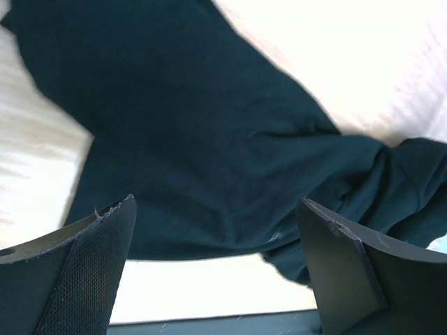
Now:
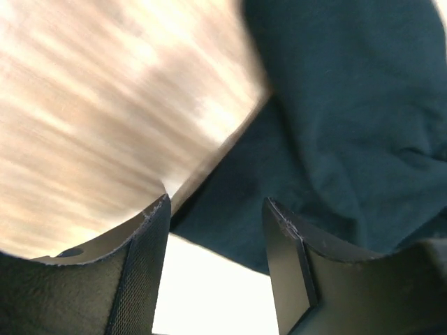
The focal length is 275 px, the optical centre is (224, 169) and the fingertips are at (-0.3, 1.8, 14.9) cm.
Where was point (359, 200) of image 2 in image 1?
[222, 193]
